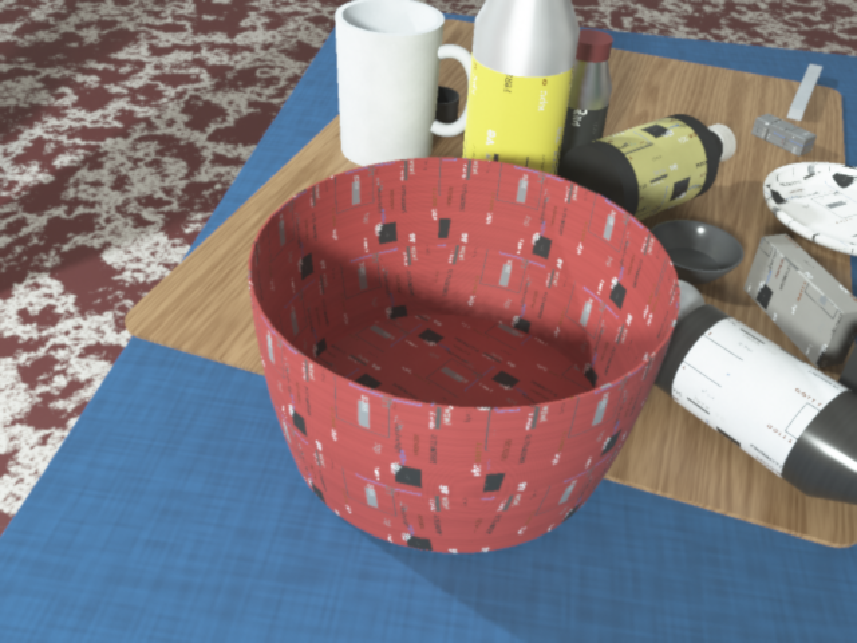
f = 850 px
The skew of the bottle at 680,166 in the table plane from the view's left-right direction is 37°.
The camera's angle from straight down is 51°.
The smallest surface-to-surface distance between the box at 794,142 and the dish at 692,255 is 7.6 inches.
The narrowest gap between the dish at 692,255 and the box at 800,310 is 0.3 inches.
